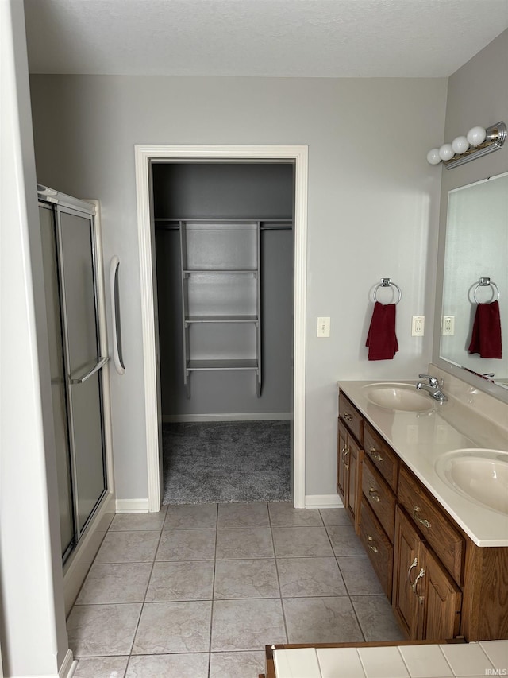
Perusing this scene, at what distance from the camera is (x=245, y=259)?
4.68 meters

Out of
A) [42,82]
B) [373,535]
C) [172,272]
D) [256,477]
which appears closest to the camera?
[373,535]

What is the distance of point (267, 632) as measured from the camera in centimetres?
214

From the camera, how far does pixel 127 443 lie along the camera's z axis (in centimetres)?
314

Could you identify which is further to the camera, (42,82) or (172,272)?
(172,272)

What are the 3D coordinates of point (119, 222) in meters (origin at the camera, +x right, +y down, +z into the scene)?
(-0.79, -0.69, 2.92)

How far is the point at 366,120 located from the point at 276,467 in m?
2.50

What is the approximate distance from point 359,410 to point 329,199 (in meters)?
1.26

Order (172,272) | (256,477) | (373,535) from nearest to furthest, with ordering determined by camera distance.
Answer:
(373,535), (256,477), (172,272)

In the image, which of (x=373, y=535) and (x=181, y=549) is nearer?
(x=373, y=535)

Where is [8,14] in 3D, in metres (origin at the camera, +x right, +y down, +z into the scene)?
(-0.75, -0.99, 1.52)

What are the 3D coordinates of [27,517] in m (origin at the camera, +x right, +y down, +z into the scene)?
(-0.80, 0.63, 1.75)

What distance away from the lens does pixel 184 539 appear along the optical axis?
9.45 feet

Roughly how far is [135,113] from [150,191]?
0.43 meters

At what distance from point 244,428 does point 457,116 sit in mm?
3121

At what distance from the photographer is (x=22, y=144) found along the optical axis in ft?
5.24

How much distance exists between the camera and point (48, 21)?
2.15 m

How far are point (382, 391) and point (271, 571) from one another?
3.78 feet

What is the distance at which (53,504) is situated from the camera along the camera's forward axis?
1.83m

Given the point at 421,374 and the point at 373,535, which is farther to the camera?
the point at 421,374

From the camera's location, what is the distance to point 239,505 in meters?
3.29

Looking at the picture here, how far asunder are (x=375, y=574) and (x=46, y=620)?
1.48 m

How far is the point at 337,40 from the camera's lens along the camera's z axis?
2.34 m
